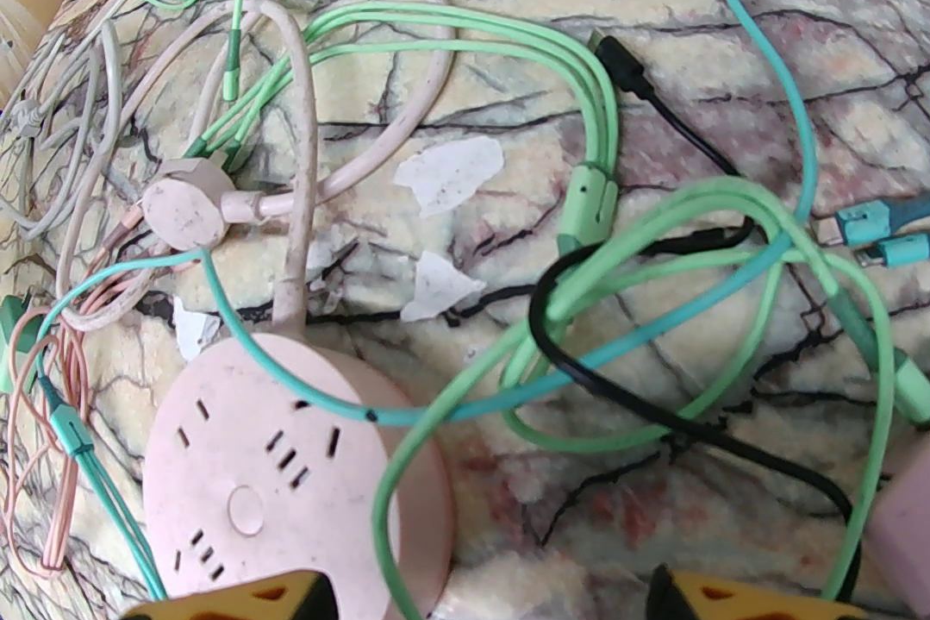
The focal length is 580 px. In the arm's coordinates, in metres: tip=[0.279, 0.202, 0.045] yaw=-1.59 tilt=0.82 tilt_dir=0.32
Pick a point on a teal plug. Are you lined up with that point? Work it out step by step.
Teal plug: at (13, 307)
Spot straight below the gripper: (573, 519)
Offset right in the picture ≈ -0.329 m
Offset up in the picture ≈ 0.075 m
Picture right, in the arm's axes = (cos(yaw), sin(yaw)) = (cos(-1.59), sin(-1.59)) = (-0.019, -1.000)
Picture up, in the arm's axes = (-sin(yaw), cos(yaw)) = (1.000, -0.019)
Move = offset right * picture right + offset up * picture up = -0.329 * (-0.019, -1.000) + 0.075 * (1.000, -0.019) = (0.081, 0.328) m
New position = tip + move = (0.279, 0.202) + (0.081, 0.328) = (0.360, 0.530) m
Length of the move = sqrt(0.081^2 + 0.328^2) = 0.338 m
Lined up (within 0.02 m)? 0.338 >= 0.02, so no
